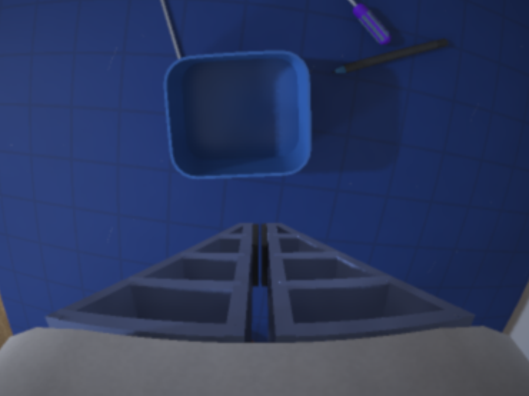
Query: Is the target, the screwdriver @ x=363, y=16, left or right of where the fingers are?
Result: right
Query: The driver bit @ x=169, y=23, left or right of the fingertips, and how much?
Result: left by 3.1 inches
Query: From the wrist cam's point of view, where is pixel x=47, y=85 relative to the gripper's aim, horizontally and vertically?
Result: left by 8.3 inches, then up by 2.2 inches
Query: How much farther forward along the approach axis is the driver bit @ x=169, y=23 than the fingertips?
Result: ~7.9 inches
Query: How close are the fingertips to the bin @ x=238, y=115, distance-wise?
Result: ~8.0 inches
Query: Compared with the jaws, is the pen on the left or the right?
Result: right
Query: Would the pen remain out ahead of the end effector after it moves 3.2 inches forward?
Result: yes
Query: Up or down, going by the wrist camera, to point the end effector at the driver bit @ x=169, y=23?
Result: up
